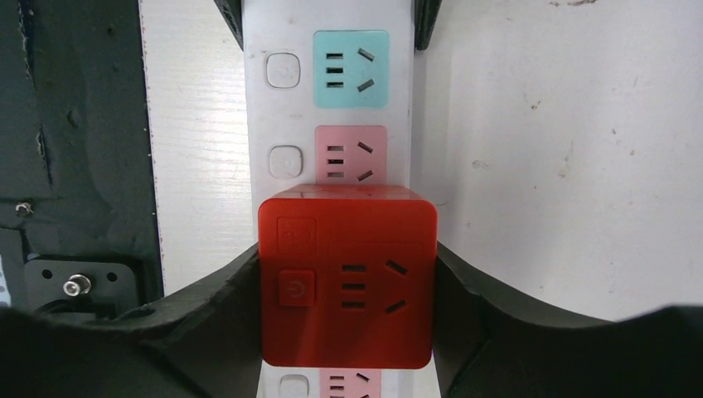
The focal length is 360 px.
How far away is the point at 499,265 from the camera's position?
0.215 meters

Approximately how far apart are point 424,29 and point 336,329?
137mm

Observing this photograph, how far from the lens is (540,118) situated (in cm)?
19.5

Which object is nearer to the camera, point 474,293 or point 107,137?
point 474,293

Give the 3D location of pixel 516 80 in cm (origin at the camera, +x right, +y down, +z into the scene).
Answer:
(8.8, -6.5, 19.0)

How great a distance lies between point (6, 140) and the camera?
202mm

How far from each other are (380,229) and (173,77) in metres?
0.154

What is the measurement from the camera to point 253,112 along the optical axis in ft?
0.545

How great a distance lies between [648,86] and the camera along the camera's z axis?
0.190m

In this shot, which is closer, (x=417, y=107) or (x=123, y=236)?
(x=417, y=107)

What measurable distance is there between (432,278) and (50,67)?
0.748ft

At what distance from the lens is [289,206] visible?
0.112m

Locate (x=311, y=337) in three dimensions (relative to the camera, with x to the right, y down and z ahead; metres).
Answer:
(-0.014, 0.045, 0.117)

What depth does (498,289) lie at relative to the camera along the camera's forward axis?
0.296 feet

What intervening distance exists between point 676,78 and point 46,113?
344 mm

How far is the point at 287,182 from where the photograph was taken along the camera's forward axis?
0.565ft

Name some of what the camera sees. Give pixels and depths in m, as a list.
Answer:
- glossy red plastic cube plug [346, 287]: 0.114 m
- scuffed white bench [538, 125]: 0.195 m
- long white plastic socket strip [290, 115]: 0.167 m

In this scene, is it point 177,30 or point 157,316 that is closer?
point 157,316
